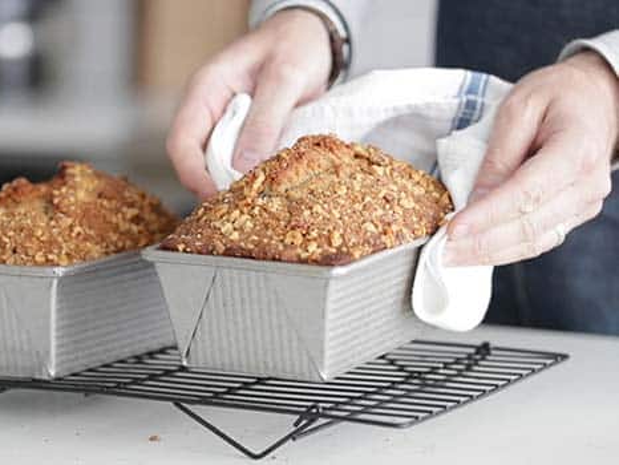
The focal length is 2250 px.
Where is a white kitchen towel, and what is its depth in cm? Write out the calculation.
Location: (413, 137)
Edge pixels: (331, 89), (490, 267)
Apparent size = √((490 - 331)² + (267 - 89)²) = 239 px
Real size ≈ 17.9 cm
Distance from the camera = focal length · real size / apparent size = 2250 · 17.9 / 239 = 168.5 cm
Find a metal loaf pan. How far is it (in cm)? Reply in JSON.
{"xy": [33, 315], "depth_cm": 153.5}
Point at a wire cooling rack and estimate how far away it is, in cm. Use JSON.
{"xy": [186, 388], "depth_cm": 155.7}
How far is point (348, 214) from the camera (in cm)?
150.5
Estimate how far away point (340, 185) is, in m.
1.531
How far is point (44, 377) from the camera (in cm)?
154.3
